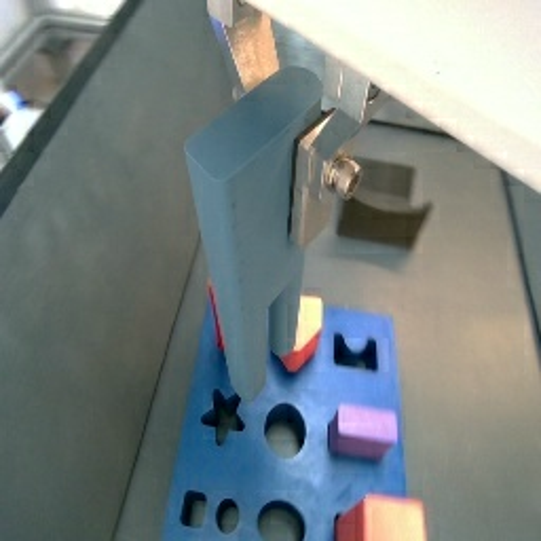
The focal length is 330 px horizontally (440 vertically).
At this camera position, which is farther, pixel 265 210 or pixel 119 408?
pixel 119 408

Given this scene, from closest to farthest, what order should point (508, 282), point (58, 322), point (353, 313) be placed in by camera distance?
point (58, 322) → point (353, 313) → point (508, 282)

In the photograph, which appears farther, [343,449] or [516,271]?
[516,271]

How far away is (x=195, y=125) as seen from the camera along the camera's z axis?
0.548 m

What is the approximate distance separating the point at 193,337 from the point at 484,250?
45.6cm

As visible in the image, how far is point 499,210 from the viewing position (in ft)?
1.806

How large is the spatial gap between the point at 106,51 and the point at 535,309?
2.154ft

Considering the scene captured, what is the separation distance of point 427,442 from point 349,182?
362 mm

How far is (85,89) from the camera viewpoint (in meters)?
0.412

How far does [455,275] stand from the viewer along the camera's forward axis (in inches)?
19.38

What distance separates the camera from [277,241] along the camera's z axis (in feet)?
0.527

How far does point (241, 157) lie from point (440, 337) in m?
0.426

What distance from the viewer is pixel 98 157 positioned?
40.7cm

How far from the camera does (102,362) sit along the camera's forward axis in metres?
0.365

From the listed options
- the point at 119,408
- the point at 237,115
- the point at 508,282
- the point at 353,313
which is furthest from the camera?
the point at 508,282

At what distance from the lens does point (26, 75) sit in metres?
0.778

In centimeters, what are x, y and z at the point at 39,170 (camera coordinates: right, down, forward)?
(-24.3, -8.3, 35.4)

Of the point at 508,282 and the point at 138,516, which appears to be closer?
the point at 138,516

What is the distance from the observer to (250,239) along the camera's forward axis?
0.143 meters

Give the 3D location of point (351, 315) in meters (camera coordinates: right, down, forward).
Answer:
(0.107, 0.040, 0.405)

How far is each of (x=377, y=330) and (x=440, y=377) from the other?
0.108 m

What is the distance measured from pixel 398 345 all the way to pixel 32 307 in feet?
1.405

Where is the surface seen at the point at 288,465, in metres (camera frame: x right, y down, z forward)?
(0.024, 0.145, 0.331)
